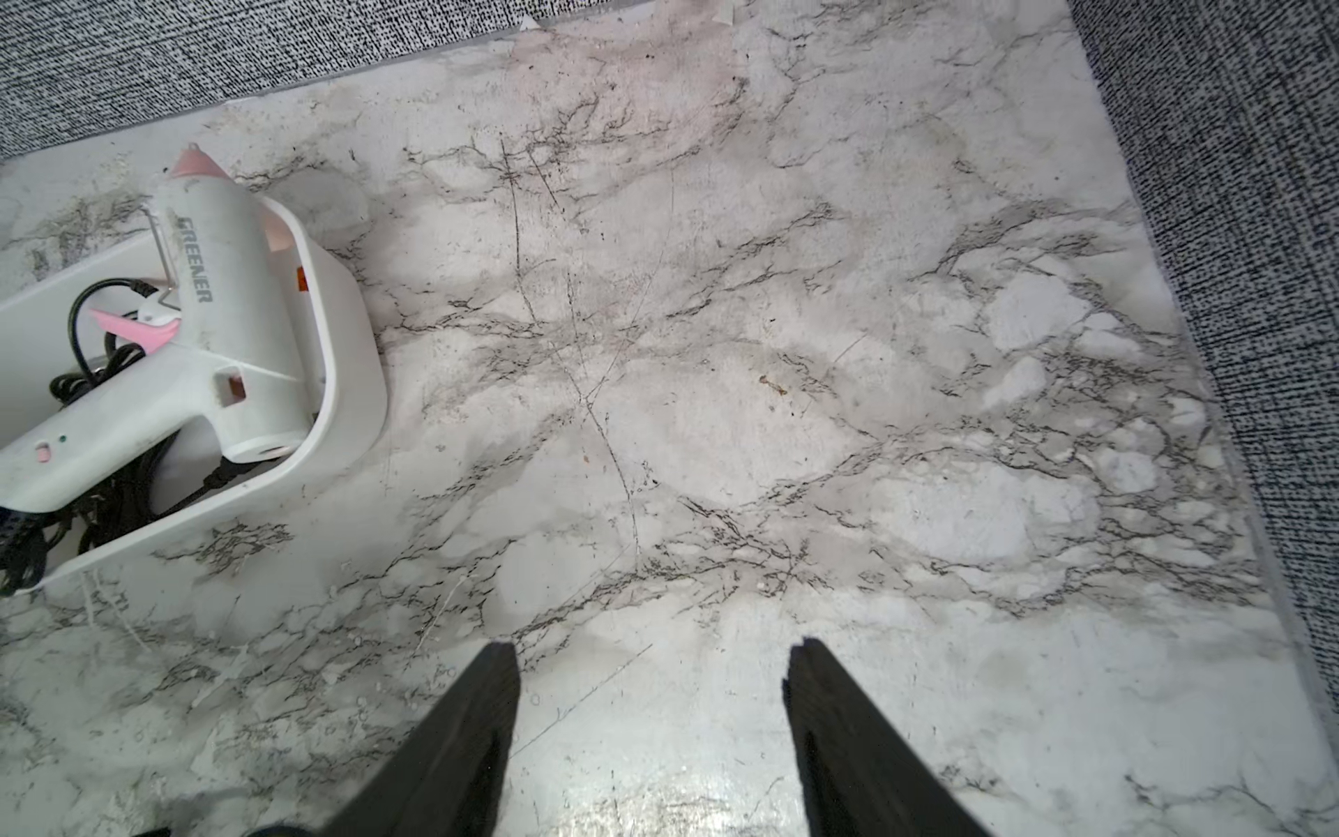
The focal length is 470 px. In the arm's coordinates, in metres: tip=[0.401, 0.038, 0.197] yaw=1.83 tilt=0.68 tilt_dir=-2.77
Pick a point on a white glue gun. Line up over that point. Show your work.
White glue gun: pixel (220, 367)
Going straight down, the gripper lands at: (682, 570)
Offset right in the picture: about -0.220 m
Offset up in the picture: about 0.091 m
Picture right, in the arm's axes = (cos(yaw), sin(yaw)) = (cos(1.83), sin(1.83)) = (-0.256, 0.967)
Picture up, in the arm's axes = (-sin(yaw), cos(yaw)) = (-0.967, -0.256)
Move = offset right * picture right + offset up * picture up = -0.220 * (-0.256, 0.967) + 0.091 * (-0.967, -0.256) = (-0.032, -0.236) m
Target = tip + move = (0.401, 0.038) + (-0.032, -0.236) = (0.369, -0.198) m
Distance to move = sqrt((-0.032)^2 + (-0.236)^2) = 0.238 m
Lined up before the move (within 0.02 m)? 0.238 >= 0.02, so no
